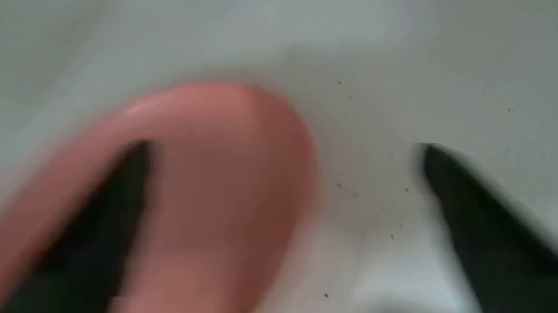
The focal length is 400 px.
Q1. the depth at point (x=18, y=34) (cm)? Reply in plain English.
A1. The distance between the lens and point (x=18, y=34) is 39.8 cm.

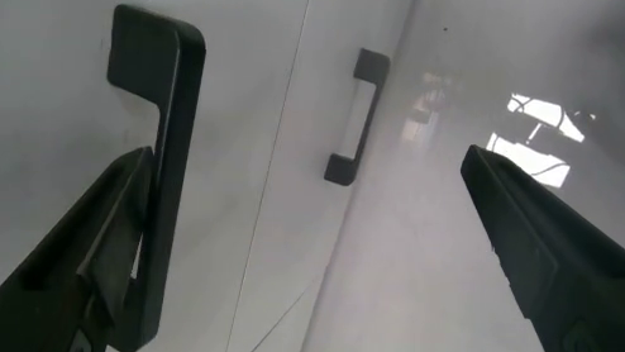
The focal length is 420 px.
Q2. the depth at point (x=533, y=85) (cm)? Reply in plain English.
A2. The distance between the lens and point (x=533, y=85) is 45.7 cm.

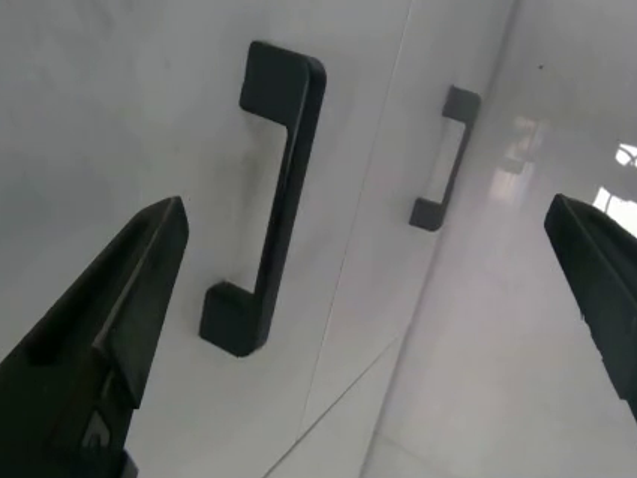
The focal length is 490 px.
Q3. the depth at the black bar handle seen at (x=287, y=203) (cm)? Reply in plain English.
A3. The distance between the lens and the black bar handle seen at (x=287, y=203) is 16.3 cm.

